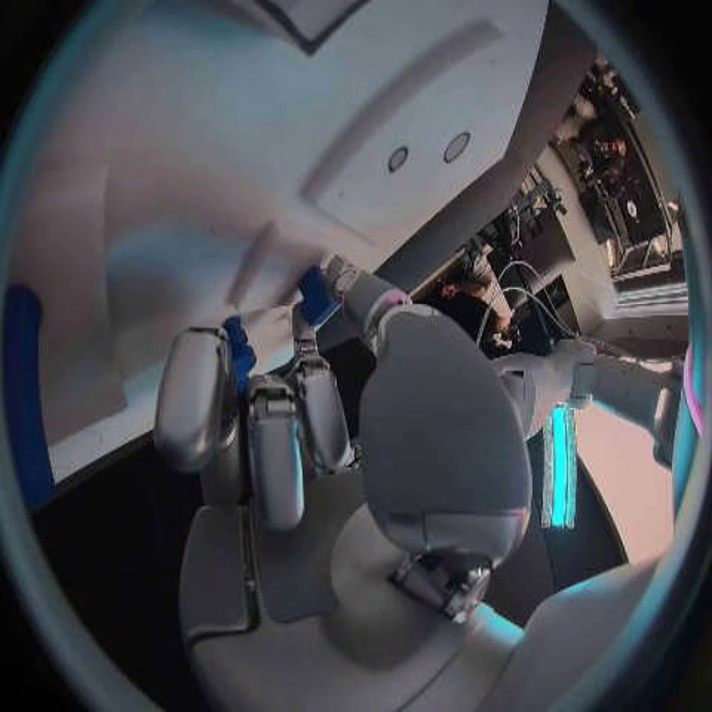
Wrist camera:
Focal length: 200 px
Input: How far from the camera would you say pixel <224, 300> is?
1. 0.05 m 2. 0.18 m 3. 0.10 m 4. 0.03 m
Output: 3.
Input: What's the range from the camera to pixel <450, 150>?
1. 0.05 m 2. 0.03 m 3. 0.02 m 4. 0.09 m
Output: 4.
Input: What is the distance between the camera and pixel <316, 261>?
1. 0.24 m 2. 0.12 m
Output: 2.
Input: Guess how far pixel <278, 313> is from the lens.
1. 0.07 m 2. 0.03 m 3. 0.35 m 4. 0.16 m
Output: 4.
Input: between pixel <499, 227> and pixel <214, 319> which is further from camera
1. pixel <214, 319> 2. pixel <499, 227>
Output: 2.
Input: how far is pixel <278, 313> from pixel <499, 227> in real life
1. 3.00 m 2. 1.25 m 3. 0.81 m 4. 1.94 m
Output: 3.
